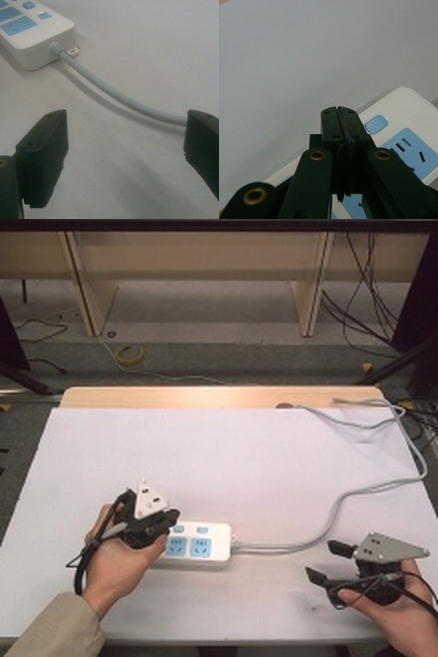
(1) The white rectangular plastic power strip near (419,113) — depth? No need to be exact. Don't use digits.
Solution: One hundred sixty-six millimetres.
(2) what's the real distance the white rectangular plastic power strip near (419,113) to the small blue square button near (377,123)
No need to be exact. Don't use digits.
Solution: Thirty-seven millimetres.
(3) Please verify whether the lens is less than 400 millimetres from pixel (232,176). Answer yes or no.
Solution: Yes.
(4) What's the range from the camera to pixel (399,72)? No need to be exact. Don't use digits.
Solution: Two hundred thirty millimetres.
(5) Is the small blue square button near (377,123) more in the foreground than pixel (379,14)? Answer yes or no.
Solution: Yes.
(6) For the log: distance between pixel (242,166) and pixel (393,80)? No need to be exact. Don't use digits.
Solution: One hundred seventy-nine millimetres.
